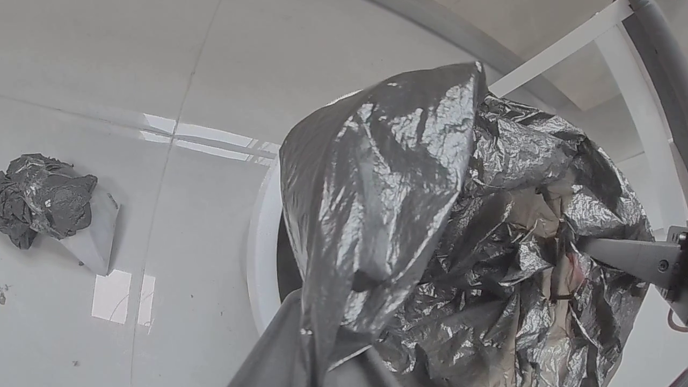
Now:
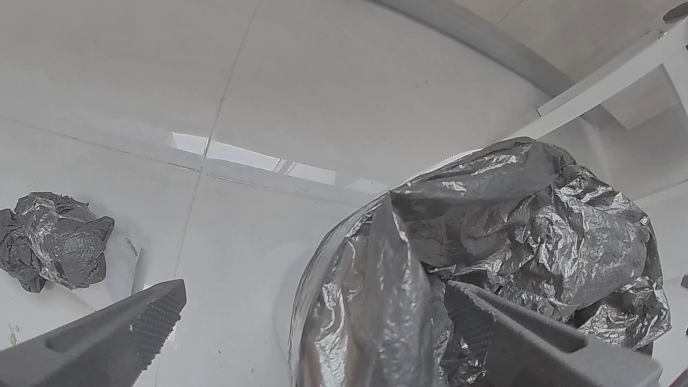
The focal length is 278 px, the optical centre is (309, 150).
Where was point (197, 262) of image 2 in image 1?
[171, 217]
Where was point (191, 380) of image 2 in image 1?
[167, 324]
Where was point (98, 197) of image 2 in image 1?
[81, 161]
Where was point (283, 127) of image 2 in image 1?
[247, 97]
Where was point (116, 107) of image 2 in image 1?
[97, 80]
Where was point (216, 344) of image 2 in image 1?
[189, 289]
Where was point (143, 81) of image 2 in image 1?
[120, 57]
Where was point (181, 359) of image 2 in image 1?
[158, 304]
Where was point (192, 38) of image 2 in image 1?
[165, 18]
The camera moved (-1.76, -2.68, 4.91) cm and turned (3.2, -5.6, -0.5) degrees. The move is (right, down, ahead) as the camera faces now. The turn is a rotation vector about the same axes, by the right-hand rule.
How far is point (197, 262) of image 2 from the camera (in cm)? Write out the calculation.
Same point in image 1: (171, 217)
Lens distortion: too large to triangulate
Depth ~ 29.2 cm
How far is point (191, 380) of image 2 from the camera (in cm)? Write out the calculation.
Same point in image 1: (167, 324)
Lens distortion: too large to triangulate
Depth ~ 23.9 cm
